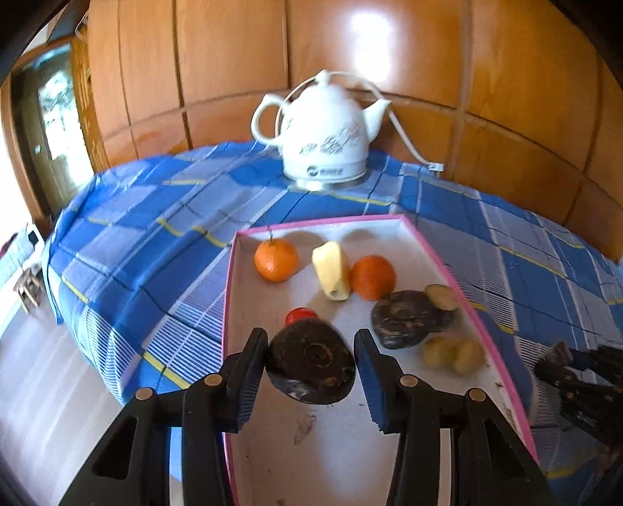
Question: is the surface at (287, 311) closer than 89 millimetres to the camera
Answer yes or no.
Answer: No

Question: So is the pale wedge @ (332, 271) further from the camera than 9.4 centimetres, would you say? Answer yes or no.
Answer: Yes

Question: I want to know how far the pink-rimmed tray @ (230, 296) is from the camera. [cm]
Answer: The pink-rimmed tray @ (230, 296) sits about 18.5 centimetres away.

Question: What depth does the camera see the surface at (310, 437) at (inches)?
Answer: 5.0 inches or so.

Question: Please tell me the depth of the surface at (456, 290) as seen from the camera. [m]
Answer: Roughly 0.177 metres.

